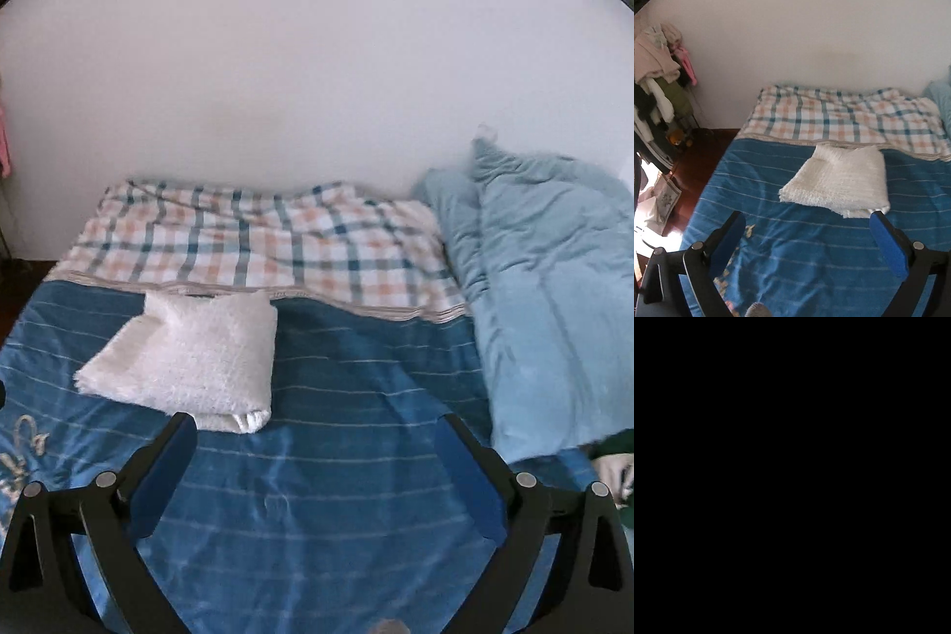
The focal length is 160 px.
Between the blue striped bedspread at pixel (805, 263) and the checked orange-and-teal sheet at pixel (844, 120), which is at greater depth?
The checked orange-and-teal sheet.
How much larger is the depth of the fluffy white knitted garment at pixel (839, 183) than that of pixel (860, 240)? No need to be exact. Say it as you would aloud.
Eight centimetres.
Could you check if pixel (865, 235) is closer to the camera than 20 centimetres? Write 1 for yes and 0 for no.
0
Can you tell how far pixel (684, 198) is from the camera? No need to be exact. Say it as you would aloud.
One hundred fifteen centimetres.
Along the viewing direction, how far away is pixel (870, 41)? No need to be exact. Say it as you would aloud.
Sixty-five centimetres.
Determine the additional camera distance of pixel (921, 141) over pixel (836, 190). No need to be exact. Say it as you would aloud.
Twelve centimetres.
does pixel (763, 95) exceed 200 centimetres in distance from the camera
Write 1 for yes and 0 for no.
0
